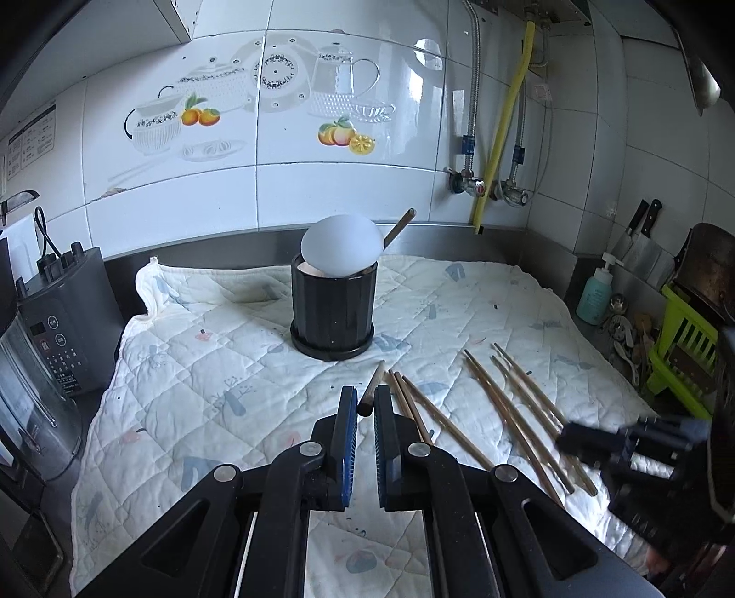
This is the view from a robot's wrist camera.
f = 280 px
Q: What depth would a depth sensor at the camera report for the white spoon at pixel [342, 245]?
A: approx. 9.2 inches
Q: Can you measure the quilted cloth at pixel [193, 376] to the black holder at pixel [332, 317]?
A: approx. 7.5 inches
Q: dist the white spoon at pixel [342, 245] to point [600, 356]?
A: approx. 19.5 inches
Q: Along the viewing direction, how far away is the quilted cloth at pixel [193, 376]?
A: approx. 11.6 inches
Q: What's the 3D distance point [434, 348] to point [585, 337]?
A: approx. 14.4 inches
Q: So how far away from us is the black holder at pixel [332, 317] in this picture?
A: approx. 12.8 inches
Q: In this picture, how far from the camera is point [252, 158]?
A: approx. 14.6 inches
